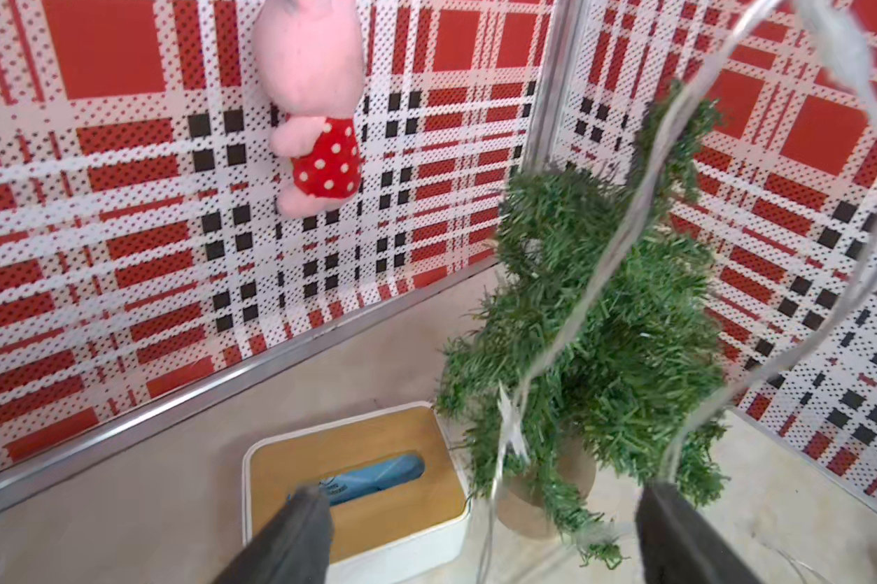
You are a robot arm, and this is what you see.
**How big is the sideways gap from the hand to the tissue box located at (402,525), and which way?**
0.065 meters left

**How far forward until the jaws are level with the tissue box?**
0.184 meters

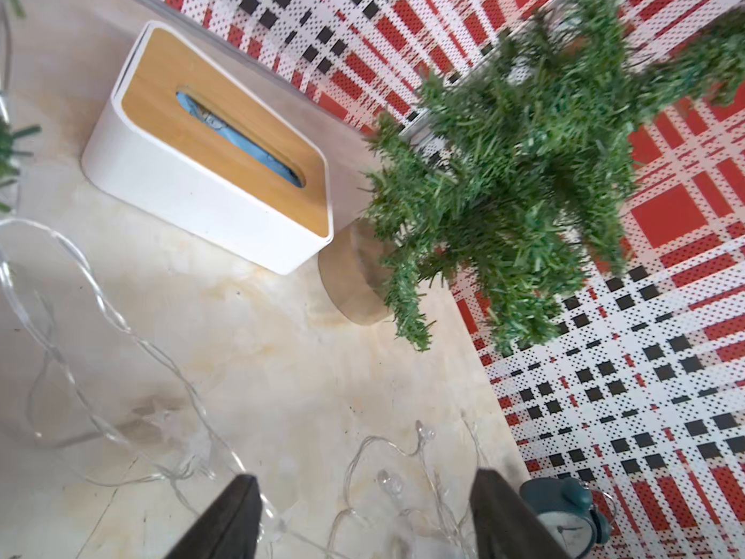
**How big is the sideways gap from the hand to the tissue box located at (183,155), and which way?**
0.118 meters left

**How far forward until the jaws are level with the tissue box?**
0.184 meters

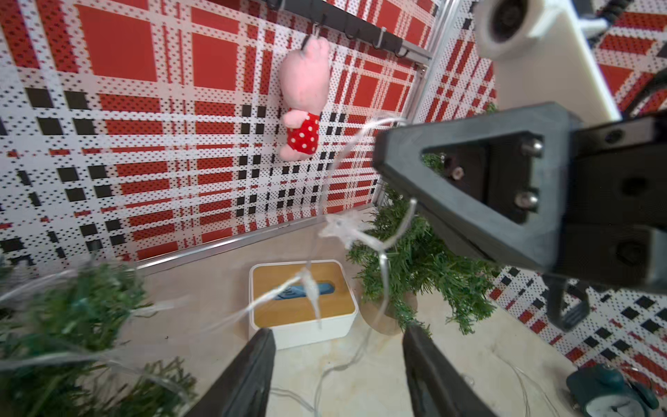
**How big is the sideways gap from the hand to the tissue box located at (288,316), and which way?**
0.076 meters left

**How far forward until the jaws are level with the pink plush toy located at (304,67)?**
0.370 meters

